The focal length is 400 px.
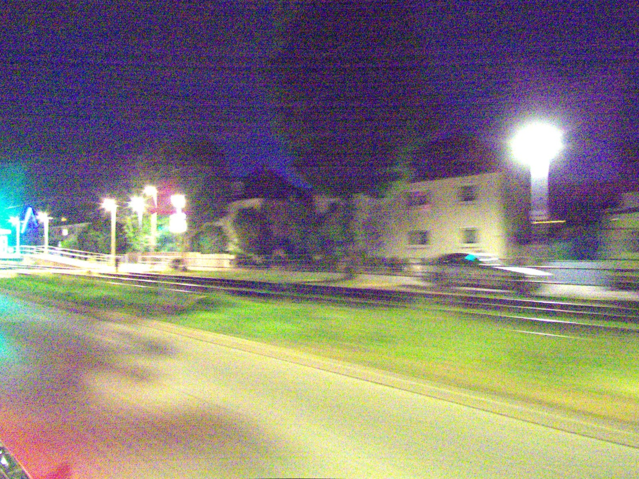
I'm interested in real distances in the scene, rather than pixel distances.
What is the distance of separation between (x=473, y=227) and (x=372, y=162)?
44.3ft

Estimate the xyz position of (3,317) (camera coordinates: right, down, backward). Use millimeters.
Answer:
(-6698, 1610, -8107)

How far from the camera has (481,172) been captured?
27.6 m

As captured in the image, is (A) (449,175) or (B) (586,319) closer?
(B) (586,319)

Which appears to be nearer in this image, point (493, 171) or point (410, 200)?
point (493, 171)

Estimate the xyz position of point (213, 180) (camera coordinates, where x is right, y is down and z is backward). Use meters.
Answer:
(-9.38, -5.04, -34.57)

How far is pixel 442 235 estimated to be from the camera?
95.6 feet

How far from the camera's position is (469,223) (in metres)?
28.0

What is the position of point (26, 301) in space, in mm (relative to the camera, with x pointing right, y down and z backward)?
(-8035, 1671, -10527)

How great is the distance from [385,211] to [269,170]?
18765 millimetres

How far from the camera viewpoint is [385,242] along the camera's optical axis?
31.8 m

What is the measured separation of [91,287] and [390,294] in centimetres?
1012

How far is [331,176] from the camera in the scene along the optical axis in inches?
714

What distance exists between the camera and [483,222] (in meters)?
27.5

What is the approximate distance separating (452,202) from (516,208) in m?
6.05

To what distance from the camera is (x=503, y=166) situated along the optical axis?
2639 centimetres

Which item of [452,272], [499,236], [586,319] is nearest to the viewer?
[586,319]

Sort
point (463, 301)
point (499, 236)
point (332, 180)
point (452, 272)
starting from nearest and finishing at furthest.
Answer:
point (463, 301)
point (452, 272)
point (332, 180)
point (499, 236)

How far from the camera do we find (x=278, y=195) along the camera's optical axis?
43.1 meters

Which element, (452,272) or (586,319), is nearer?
(586,319)

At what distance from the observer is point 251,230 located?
3281 cm

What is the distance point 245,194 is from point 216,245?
8.81m

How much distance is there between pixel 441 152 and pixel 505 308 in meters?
24.7
